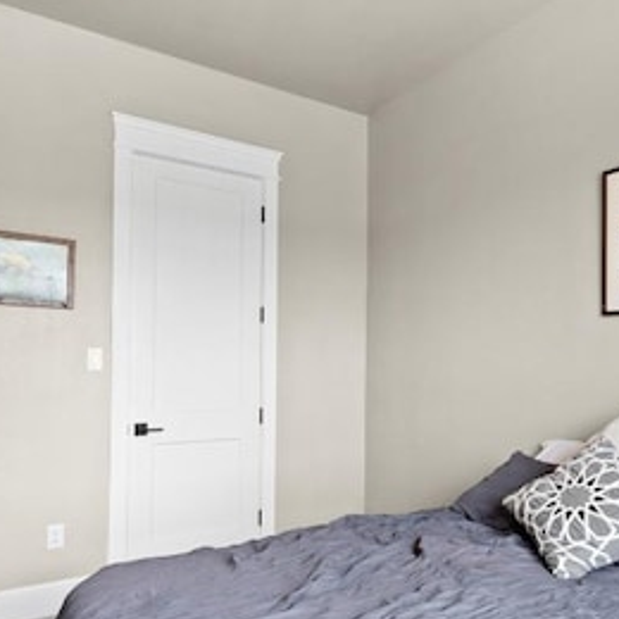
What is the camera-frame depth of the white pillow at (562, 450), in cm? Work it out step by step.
Opposite edges: (533, 452), (579, 452)
Physical size parallel to the image plane ≈ 18.5 cm
Apparent size = 579 - 533 = 46 px
Focal length ≈ 650 px
Distance = focal length * physical size / apparent size = 650 * 18.5 / 46 = 261.4 cm
